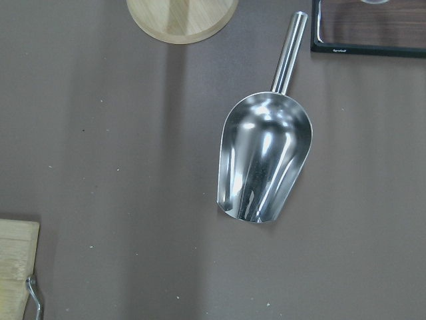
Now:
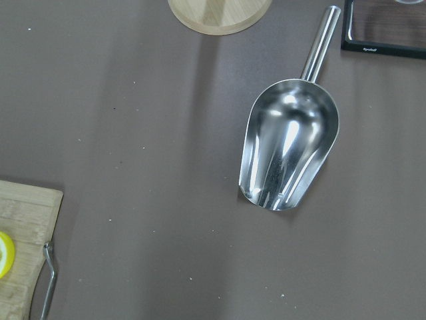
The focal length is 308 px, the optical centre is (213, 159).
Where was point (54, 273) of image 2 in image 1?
[40, 305]
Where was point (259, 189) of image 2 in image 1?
[238, 202]
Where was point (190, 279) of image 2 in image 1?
[177, 297]
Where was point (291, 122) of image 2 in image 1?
[265, 133]
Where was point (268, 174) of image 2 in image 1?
[246, 187]
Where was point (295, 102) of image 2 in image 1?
[267, 112]
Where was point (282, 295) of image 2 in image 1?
[268, 304]
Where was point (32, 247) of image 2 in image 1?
[14, 283]
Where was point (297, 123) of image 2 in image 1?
[271, 133]
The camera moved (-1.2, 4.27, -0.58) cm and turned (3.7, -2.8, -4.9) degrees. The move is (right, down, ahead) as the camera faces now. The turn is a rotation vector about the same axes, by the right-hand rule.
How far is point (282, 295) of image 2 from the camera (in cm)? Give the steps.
Same point in image 1: (268, 304)
Lens distortion: small
With the camera's turn undone = (268, 304) rotated by (-3.7, 2.8, 4.9) degrees = (272, 336)
Disparity in y = 336 − 295 = 41 px
Pixels from centre = 336 − 159 = 177 px
Depth = (focal length × move down − pixels from centre × move ahead) ÷ disparity = (308 × 4.27 − 177 × (-0.58)) ÷ 41 = (1315.16 − (-102.66)) ÷ 41 = 1417.82 ÷ 41 = 34.6 cm
